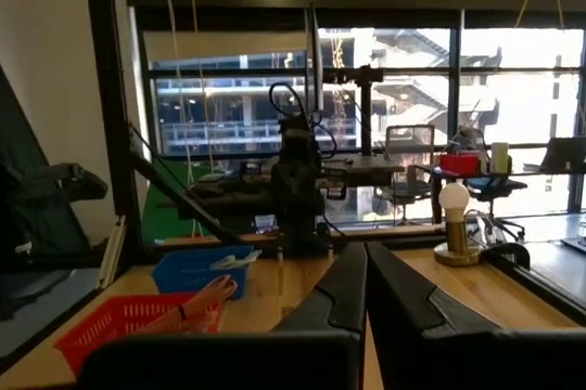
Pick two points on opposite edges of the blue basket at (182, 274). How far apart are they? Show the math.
Physical span ≈ 16.0 cm
Edge pixels: (152, 272), (246, 272)
Span in pixels = 246 - 152 = 94 px
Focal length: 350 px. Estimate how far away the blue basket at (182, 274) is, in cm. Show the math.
Distance from the camera = focal length × physical span / span in pixels = 350 × 16.0 / 94 = 59.6 cm
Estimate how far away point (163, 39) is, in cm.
323.6
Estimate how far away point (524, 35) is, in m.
3.621
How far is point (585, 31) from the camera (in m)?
3.655
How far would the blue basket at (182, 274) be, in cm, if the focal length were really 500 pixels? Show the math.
Distance from the camera = focal length × physical span / span in pixels = 500 × 16.0 / 94 = 85.1 cm
